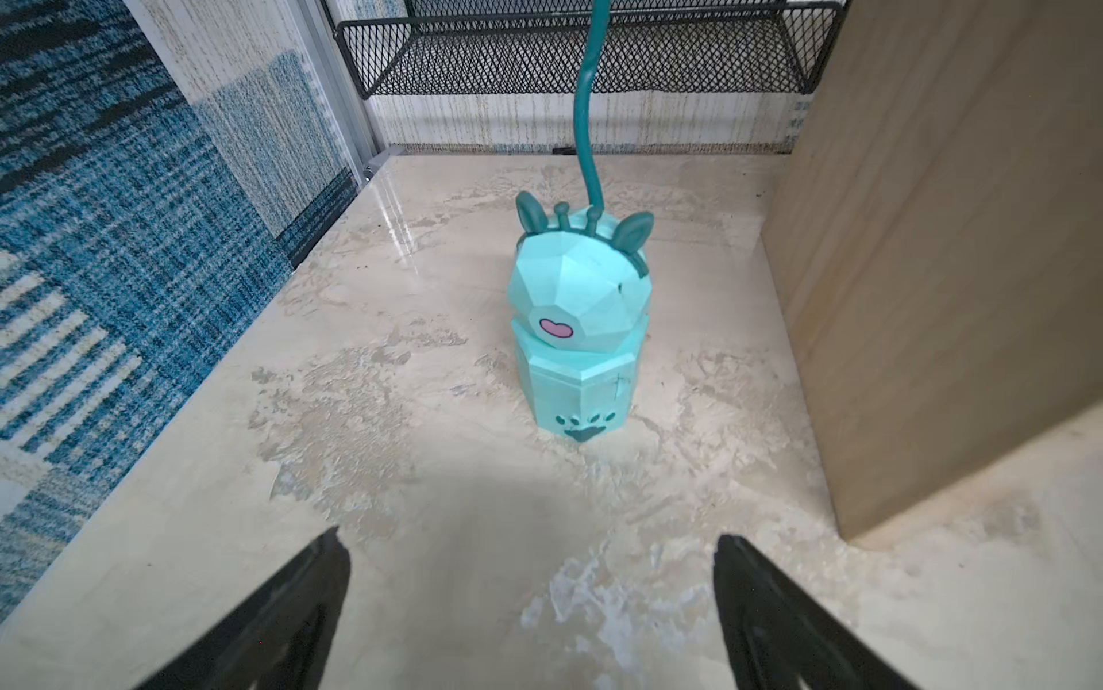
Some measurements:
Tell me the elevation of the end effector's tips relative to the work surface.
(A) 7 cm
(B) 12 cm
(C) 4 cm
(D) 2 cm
(A)
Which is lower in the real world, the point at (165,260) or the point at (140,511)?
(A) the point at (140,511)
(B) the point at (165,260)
(A)
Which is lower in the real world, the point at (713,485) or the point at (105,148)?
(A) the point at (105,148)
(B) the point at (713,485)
(B)
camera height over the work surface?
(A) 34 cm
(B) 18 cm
(B)
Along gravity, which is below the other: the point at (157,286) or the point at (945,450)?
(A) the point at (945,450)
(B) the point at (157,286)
(B)
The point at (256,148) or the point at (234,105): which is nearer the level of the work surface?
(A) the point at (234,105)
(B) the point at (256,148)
(B)
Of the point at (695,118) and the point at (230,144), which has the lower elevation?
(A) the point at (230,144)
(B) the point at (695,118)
(B)
